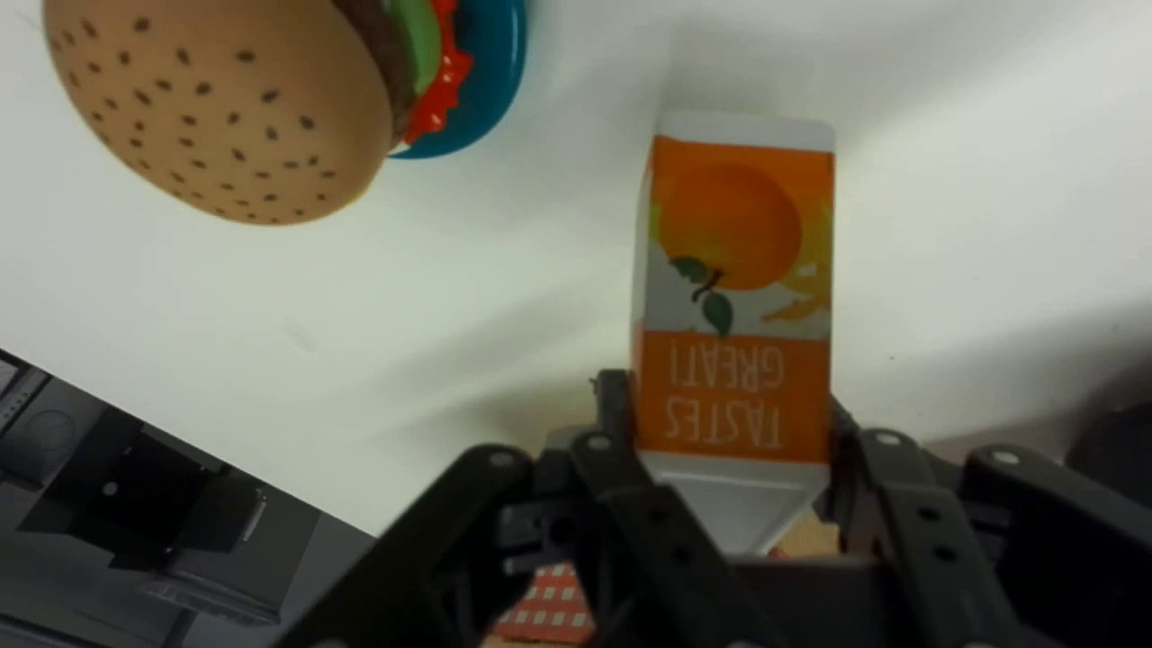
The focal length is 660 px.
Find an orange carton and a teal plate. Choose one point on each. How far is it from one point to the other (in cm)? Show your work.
Orange carton: at (739, 269), depth ≈ 14.1 cm
Teal plate: at (500, 81), depth ≈ 16.7 cm
Gap across the image ≈ 7.4 cm
Depth gap = 16.7 − 14.1 = 2.6 cm
Total distance = √(gap across the image² + depth gap²) = √(7.4² + 2.6²) = 7.8 cm
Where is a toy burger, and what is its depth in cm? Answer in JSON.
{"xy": [233, 107], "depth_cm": 11.8}
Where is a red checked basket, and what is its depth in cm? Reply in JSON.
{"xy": [550, 603], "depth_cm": 26.0}
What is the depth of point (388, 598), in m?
0.09
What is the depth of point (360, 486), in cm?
48.0
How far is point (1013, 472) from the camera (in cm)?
11.3
